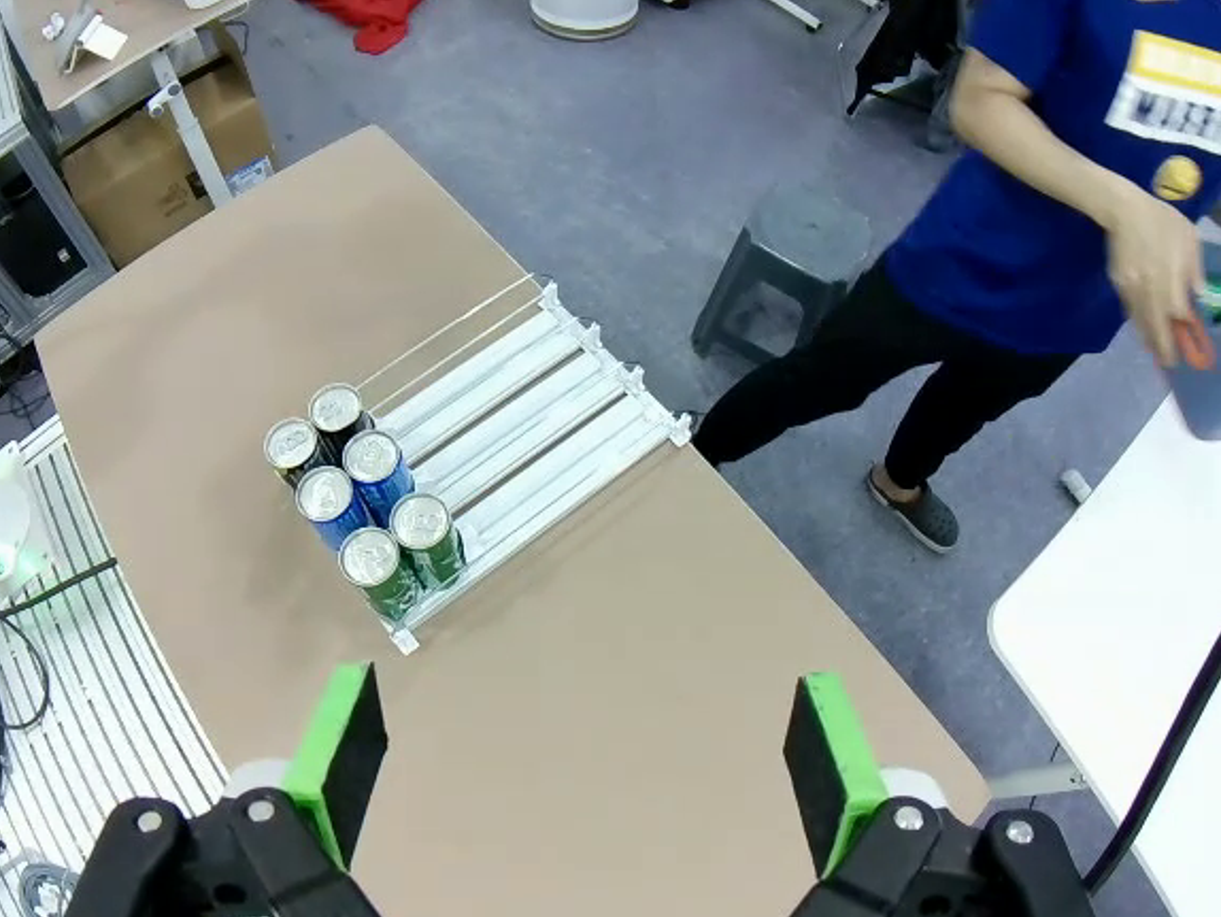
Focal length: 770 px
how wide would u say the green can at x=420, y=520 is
About 5cm

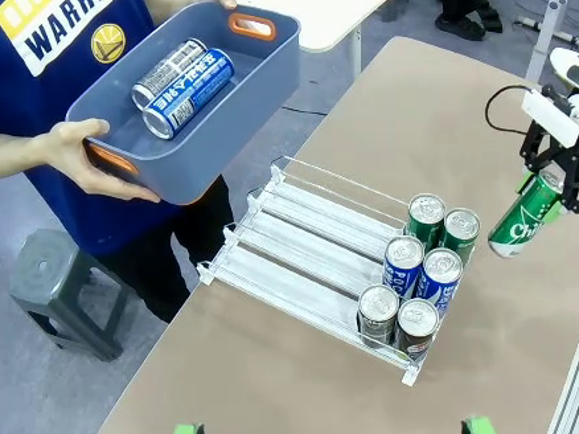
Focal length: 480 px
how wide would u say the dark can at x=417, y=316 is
About 5cm

